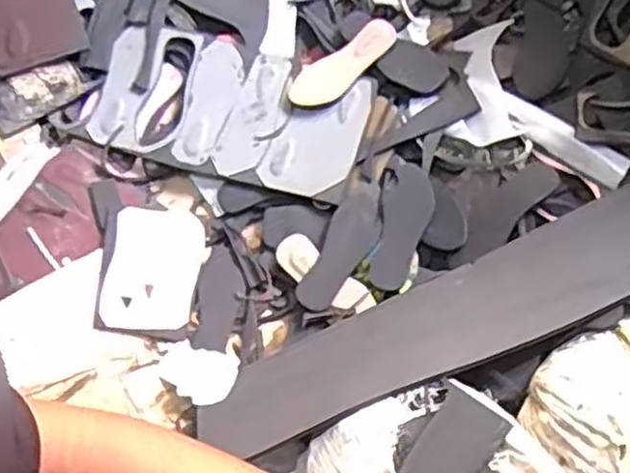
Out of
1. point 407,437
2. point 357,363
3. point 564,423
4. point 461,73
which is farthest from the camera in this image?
point 461,73

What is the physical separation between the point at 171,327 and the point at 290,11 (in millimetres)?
665

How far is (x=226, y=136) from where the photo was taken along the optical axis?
1.464 meters

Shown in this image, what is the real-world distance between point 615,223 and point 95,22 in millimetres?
1059

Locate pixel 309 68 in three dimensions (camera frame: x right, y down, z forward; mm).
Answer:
(-6, -316, 1441)

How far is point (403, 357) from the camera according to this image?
3.835ft

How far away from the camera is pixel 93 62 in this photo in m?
1.511

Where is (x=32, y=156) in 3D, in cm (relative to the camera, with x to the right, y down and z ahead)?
(-55.6, -15.3, 154.0)

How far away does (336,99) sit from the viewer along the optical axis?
1417mm

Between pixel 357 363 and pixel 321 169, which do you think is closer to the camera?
pixel 357 363

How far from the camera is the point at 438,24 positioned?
4.731 feet

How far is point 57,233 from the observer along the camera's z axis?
1.454m

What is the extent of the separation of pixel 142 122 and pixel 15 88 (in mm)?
249

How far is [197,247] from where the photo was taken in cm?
144.2

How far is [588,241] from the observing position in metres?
1.161

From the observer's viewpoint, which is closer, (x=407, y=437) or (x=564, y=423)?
(x=564, y=423)

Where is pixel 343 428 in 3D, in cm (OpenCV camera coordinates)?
(4.5, 29.9, 111.9)

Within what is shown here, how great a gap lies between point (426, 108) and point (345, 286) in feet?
1.198

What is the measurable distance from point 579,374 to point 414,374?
0.827 ft

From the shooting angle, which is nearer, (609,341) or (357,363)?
(609,341)

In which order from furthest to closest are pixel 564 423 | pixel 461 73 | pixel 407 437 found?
pixel 461 73, pixel 407 437, pixel 564 423

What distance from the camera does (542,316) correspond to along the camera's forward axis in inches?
43.35

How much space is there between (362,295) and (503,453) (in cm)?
41.6
